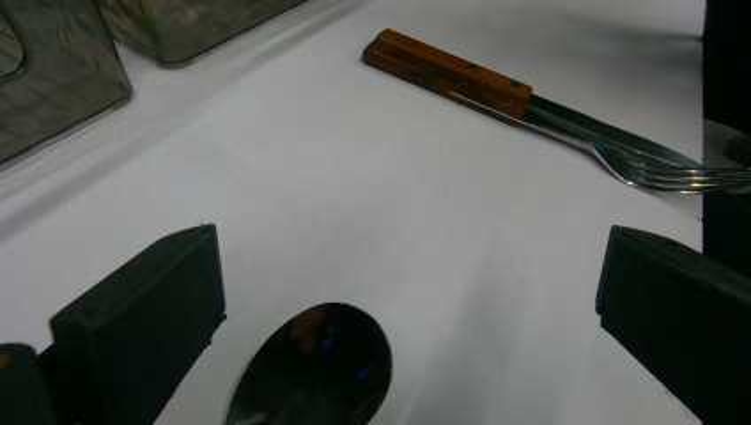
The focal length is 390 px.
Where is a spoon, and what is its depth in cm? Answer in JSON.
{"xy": [316, 376], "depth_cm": 10.3}
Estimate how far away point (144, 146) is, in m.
0.169
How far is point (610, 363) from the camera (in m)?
0.133
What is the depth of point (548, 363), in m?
0.130
